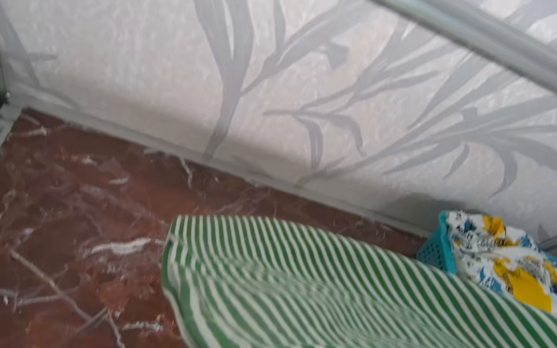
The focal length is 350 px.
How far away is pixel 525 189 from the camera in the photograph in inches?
30.71

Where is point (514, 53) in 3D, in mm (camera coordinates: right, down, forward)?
(309, -151, 527)

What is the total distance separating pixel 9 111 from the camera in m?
0.53

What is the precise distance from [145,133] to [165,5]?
9.57 inches

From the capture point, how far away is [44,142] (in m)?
0.52

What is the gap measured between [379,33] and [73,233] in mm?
511

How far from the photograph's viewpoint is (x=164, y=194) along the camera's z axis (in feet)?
1.90

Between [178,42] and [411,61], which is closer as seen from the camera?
[178,42]

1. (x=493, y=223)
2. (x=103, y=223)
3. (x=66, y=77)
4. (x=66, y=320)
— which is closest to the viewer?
(x=66, y=320)

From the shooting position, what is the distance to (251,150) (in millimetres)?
680

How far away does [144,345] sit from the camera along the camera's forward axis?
17.48 inches

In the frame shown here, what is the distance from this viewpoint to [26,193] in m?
0.47

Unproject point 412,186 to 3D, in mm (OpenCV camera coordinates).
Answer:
(265, 26, 770)

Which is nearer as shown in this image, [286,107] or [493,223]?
[286,107]

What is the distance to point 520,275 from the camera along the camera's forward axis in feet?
2.27

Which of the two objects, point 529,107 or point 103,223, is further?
point 529,107

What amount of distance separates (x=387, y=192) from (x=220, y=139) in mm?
372

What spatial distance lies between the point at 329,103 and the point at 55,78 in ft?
1.51

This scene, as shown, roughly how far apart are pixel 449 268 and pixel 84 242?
0.60m

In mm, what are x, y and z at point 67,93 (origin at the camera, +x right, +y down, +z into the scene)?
(-371, -132, 566)

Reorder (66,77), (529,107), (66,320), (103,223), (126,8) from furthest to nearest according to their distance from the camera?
1. (529,107)
2. (66,77)
3. (103,223)
4. (126,8)
5. (66,320)

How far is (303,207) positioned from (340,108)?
0.20 metres

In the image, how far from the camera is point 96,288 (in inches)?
17.72
